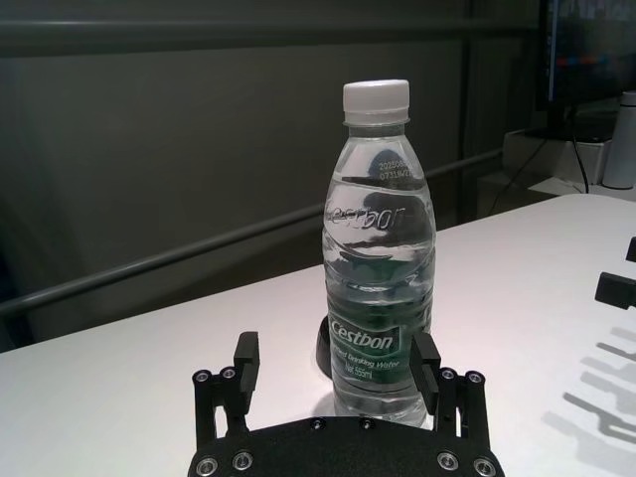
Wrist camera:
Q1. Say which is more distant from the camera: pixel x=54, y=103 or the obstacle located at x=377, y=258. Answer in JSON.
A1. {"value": "pixel x=54, y=103"}

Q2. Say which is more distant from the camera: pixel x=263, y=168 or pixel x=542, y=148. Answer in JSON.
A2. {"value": "pixel x=542, y=148"}

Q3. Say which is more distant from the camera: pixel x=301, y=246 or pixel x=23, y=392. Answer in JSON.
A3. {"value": "pixel x=301, y=246"}

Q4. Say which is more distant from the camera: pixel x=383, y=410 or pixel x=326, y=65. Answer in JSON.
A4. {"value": "pixel x=326, y=65"}

